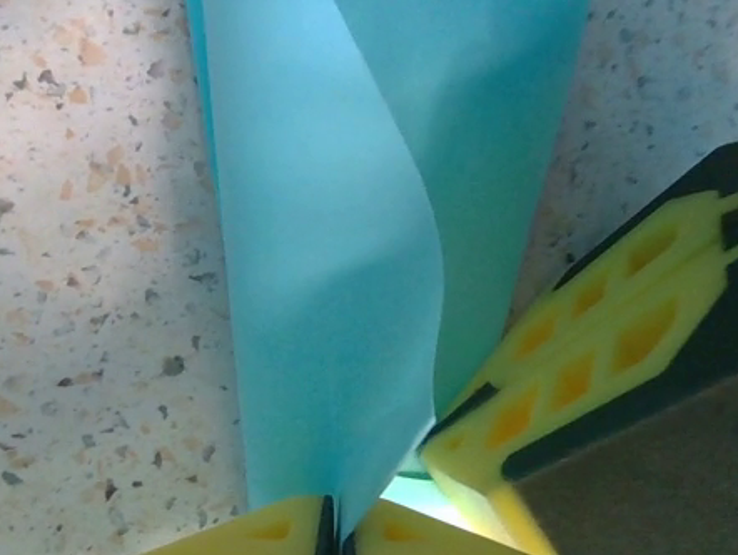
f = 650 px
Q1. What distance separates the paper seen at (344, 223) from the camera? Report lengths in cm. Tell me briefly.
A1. Roughly 11.3 cm from the viewpoint.

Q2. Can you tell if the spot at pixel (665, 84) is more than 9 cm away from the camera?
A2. Yes.

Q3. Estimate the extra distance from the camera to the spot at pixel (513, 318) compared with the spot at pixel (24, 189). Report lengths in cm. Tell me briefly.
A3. It's 2.8 cm farther away.

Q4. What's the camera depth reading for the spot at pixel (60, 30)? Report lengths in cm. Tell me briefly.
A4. Roughly 9.8 cm from the viewpoint.

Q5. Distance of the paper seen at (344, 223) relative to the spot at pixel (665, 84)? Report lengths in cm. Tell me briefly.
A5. 7.2 cm or so.

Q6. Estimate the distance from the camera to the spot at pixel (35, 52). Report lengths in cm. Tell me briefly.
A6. Looks like 9.8 cm.

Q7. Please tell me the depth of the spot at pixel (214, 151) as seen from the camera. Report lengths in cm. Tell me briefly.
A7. Its depth is about 10.4 cm.

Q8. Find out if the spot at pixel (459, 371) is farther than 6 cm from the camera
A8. Yes.

